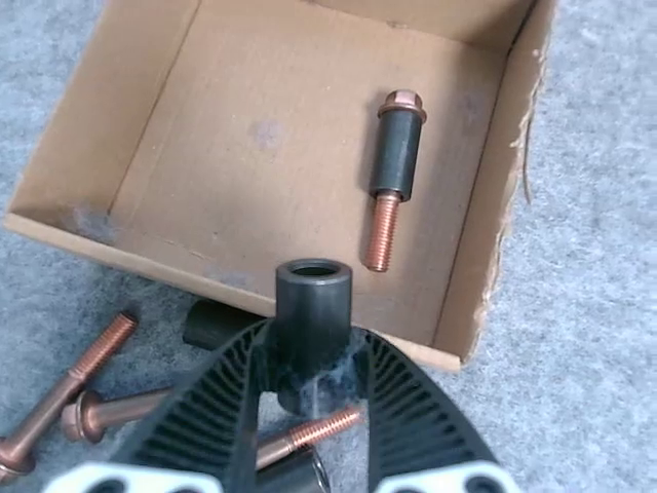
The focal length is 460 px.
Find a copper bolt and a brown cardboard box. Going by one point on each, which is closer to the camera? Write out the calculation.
Copper bolt: pixel (16, 461), depth: about 17.5 cm
Brown cardboard box: pixel (210, 130), depth: about 21.1 cm
Depths: 17.5 < 21.1
Answer: copper bolt
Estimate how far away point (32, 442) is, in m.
0.18
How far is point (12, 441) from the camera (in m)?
0.17
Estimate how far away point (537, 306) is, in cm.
19.0
